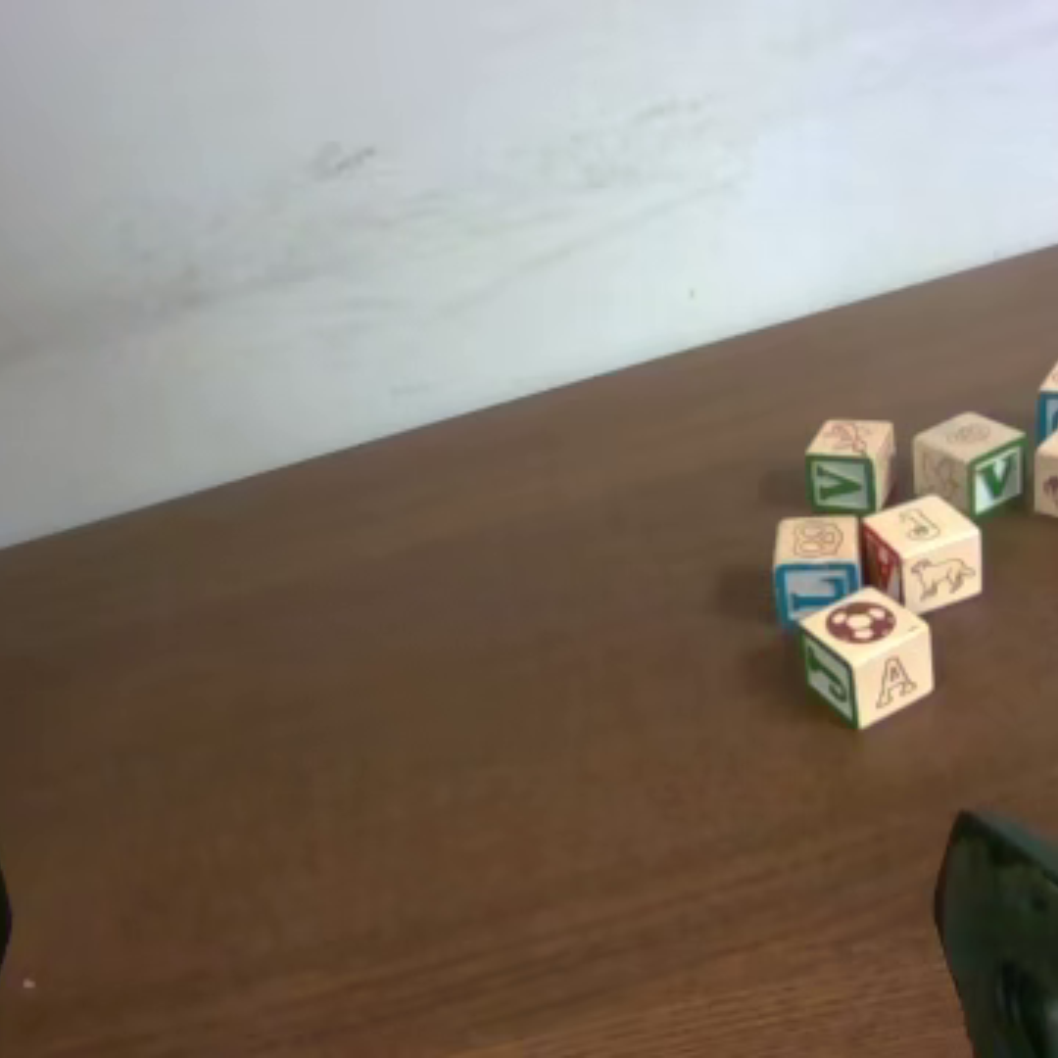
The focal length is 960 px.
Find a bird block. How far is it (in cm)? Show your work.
Position in the image: (865, 636)
Opposite edges: (809, 685), (927, 626)
Size in pixels = sqrt((927 - 809)^2 + (685 - 626)^2) = 132 px
Actual size: about 4.3 cm
Distance from the camera = focal length * actual size / size in pixels = 960 * 4.3 / 132 = 31.3 cm
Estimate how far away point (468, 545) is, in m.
0.49
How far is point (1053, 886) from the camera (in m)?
0.08
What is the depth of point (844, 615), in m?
0.32
